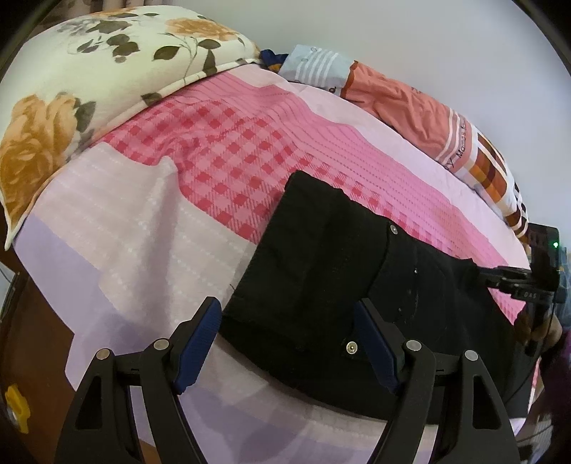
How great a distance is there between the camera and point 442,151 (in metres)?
0.395

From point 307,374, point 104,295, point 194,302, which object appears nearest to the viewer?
point 104,295

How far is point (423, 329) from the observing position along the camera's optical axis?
171mm

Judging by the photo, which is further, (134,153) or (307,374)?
(134,153)

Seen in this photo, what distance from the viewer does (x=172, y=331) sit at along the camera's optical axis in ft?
0.456

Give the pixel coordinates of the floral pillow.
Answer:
(106,71)

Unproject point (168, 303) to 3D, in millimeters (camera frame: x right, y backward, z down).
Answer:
(-91, -148, 48)

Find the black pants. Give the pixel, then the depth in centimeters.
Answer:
(342, 271), 15.9 centimeters

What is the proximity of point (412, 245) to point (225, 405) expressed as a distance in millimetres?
214

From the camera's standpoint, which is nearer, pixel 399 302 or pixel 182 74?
pixel 399 302

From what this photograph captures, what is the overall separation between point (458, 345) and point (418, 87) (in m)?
0.619

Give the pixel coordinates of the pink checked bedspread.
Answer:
[228, 150]

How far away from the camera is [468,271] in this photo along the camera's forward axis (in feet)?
0.743

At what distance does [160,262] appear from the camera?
0.491ft

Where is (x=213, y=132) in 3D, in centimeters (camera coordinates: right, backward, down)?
(-9.4, -24.6, -13.9)

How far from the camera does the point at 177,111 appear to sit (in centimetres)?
22.6

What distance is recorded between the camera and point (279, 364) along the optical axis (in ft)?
0.422

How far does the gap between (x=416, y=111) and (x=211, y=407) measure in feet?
1.996

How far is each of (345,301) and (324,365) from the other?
0.050m

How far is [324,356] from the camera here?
137mm
